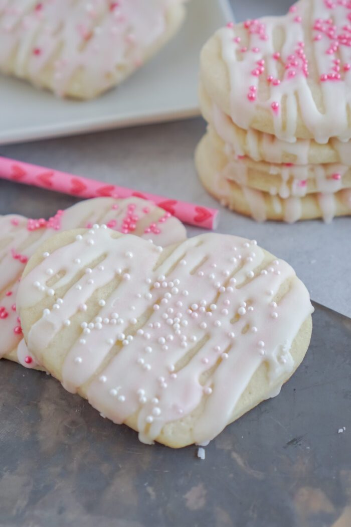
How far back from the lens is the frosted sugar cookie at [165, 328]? That's 23.9 centimeters.
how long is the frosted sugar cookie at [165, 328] close to 7.3 centimeters
